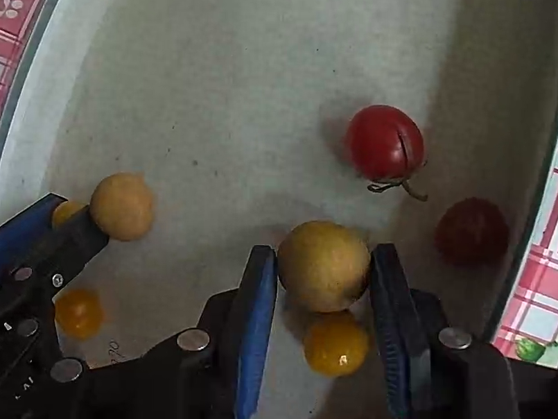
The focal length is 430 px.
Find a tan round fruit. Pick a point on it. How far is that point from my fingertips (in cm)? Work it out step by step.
Where the fingertips would meet: at (324, 269), depth ≈ 12.9 cm
Tan round fruit: at (321, 259), depth ≈ 11.0 cm
Ahead = object depth − fingertip depth = 11.0 − 12.9 = -1.9 cm
Right of the fingertips ≈ -0.1 cm
Down from the fingertips ≈ -0.8 cm
Straight-line distance = √(ahead² + right² + down²) = √((-1.9)² + (-0.1)² + (-0.8)²) = 2.1 cm
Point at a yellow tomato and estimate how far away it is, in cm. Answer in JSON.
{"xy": [337, 346], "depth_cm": 11.3}
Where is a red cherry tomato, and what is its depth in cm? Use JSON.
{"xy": [471, 234], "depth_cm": 10.9}
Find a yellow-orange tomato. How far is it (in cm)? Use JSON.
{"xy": [79, 315], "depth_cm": 14.4}
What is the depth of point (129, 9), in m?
0.185
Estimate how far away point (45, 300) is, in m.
0.109
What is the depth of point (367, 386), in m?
0.121
